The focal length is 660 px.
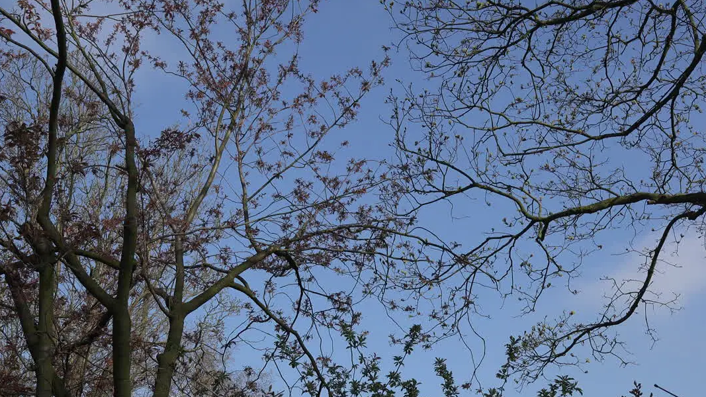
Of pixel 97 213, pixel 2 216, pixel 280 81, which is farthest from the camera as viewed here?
pixel 97 213

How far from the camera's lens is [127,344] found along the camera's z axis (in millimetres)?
5279

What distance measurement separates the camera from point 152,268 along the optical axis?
25.3 feet

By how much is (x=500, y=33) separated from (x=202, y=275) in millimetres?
4636

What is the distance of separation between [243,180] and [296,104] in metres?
1.11

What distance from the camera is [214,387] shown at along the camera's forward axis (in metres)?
5.84

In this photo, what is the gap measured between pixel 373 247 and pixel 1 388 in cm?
358

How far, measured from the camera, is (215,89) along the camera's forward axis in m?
7.41

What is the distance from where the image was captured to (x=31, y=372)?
9226 mm

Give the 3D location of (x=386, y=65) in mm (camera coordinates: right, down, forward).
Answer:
(372, -1495, 7394)

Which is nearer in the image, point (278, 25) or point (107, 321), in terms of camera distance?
point (107, 321)

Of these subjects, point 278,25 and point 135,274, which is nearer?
point 135,274

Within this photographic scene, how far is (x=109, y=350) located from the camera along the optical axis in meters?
8.10

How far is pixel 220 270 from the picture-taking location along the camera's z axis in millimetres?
6612

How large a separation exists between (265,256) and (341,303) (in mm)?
883

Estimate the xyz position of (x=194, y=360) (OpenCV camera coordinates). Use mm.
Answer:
(-1925, 1971, 8066)

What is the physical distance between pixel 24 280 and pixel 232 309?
19.1ft

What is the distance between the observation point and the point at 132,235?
5396 mm

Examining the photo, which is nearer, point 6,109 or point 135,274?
point 135,274

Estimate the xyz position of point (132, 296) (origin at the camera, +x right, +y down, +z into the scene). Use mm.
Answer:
(-3272, 1460, 9850)

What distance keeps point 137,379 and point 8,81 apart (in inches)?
210

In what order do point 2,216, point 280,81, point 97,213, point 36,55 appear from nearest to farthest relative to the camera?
1. point 2,216
2. point 36,55
3. point 280,81
4. point 97,213

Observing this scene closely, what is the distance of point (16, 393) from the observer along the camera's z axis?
557cm
